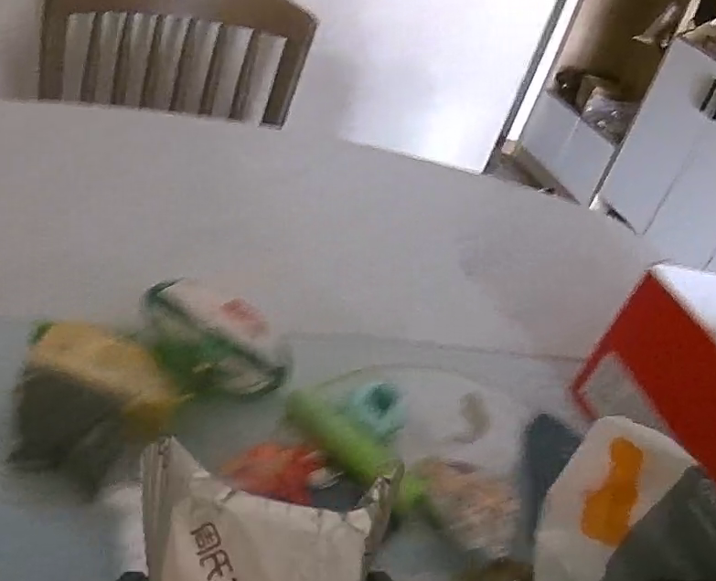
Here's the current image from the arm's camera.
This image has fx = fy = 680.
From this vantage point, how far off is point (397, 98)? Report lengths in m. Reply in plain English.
The depth of point (397, 98) is 1.41 meters.
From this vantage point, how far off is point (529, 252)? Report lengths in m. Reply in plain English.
The depth of point (529, 252) is 0.61 meters.
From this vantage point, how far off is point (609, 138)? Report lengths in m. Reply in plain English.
The depth of point (609, 138) is 2.77 meters.
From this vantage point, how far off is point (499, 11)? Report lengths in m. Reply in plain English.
The depth of point (499, 11) is 1.34 meters.
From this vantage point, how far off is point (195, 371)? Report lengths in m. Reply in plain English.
The depth of point (195, 371) is 0.28 meters.
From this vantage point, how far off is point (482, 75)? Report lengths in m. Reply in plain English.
The depth of point (482, 75) is 1.43 meters.
